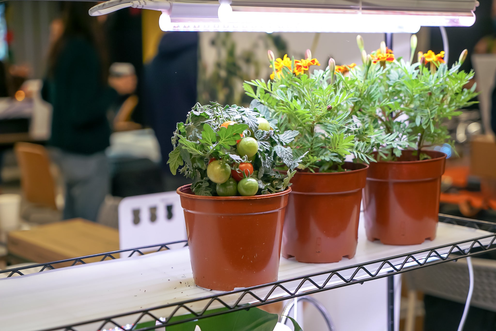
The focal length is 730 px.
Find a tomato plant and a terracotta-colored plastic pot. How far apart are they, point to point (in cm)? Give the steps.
Tomato plant: at (228, 154), depth: about 94.0 cm
Terracotta-colored plastic pot: at (233, 238), depth: about 96.2 cm
Difference in the image plane: about 11.2 cm
Depth difference = 96.2 - 94.0 = 2.2 cm
Straight-line distance = sqrt(difference in the image plane^2 + depth difference^2) = sqrt(11.2^2 + 2.2^2) = 11.4 cm
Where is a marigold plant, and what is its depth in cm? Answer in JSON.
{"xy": [406, 99], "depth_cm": 115.6}
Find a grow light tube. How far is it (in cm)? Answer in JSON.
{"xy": [269, 24], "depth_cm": 106.7}
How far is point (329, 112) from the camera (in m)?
1.058
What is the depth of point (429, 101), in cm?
114.5
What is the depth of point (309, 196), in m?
1.066
